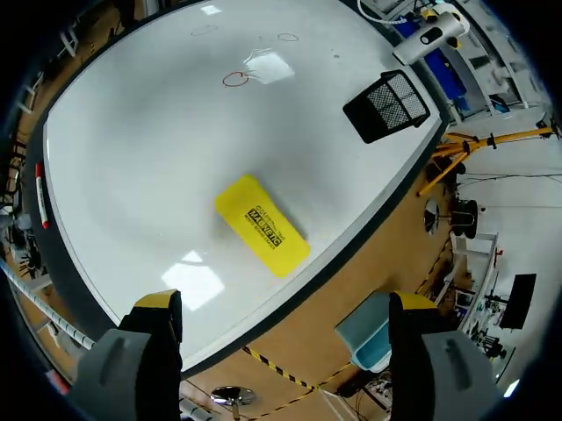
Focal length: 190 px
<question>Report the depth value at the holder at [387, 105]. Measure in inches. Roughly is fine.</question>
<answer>7</answer>
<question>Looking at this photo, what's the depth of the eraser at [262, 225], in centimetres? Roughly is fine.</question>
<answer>18</answer>
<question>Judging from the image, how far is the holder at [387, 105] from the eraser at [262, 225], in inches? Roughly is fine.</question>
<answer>8</answer>
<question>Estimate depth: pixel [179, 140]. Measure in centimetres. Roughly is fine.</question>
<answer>18</answer>
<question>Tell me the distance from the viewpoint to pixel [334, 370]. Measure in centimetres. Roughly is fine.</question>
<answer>117</answer>
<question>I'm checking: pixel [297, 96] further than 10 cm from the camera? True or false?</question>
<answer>True.</answer>
